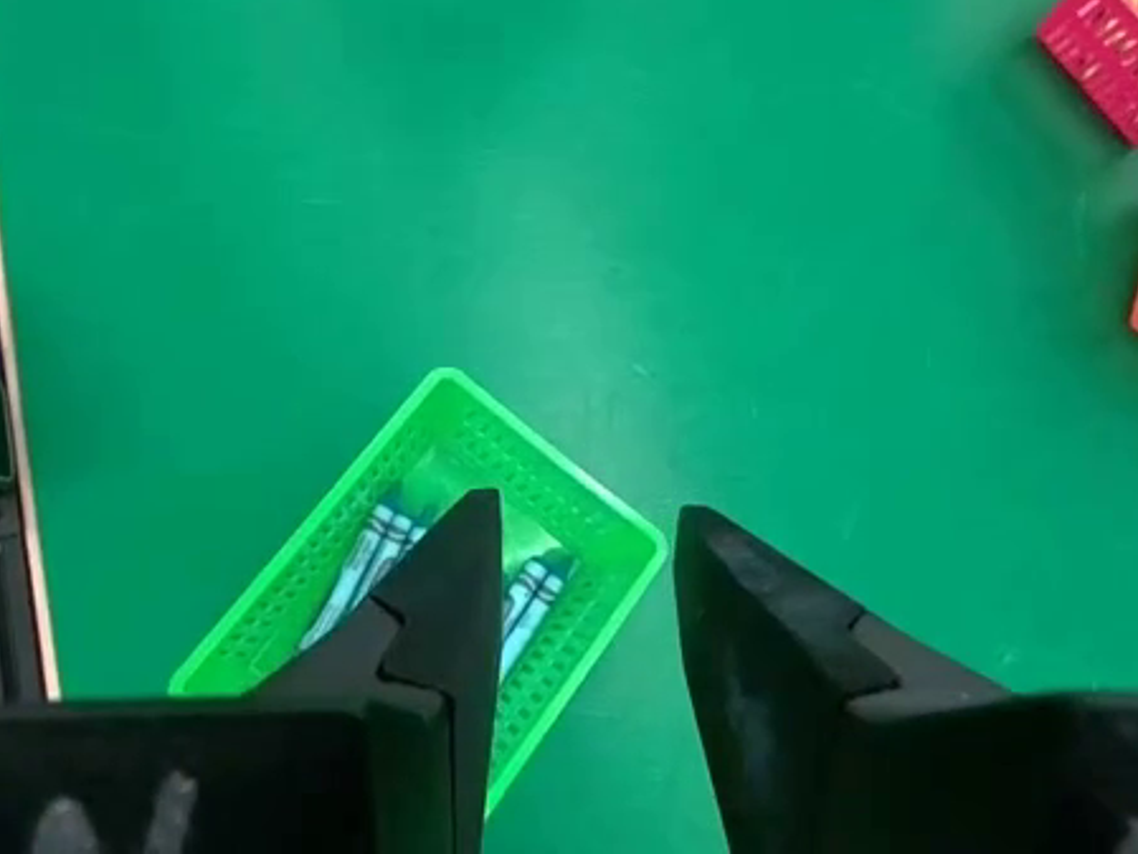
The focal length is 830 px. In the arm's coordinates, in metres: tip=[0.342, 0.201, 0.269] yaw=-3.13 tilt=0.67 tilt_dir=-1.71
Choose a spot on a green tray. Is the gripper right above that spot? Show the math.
Green tray: pixel (470, 467)
Spot straight below the gripper: (464, 618)
Offset right in the image ≈ 0.001 m
Offset up in the image ≈ 0.062 m
Image right, in the arm's axes = (cos(yaw), sin(yaw)) = (cos(-3.13), sin(-3.13)) = (-1.000, -0.012)
Image up, in the arm's axes = (-sin(yaw), cos(yaw)) = (0.012, -1.000)
Move = offset right × image right + offset up × image up = 0.001 × (-1.000, -0.012) + 0.062 × (0.012, -1.000) = (0.000, -0.062) m
Target = tip + move = (0.342, 0.201) + (0.000, -0.062) = (0.342, 0.139) m
Length of the move = √(0.000² + (-0.062)²) = 0.062 m
Lined up (within 0.02 m)? 0.062 ≥ 0.02, so no
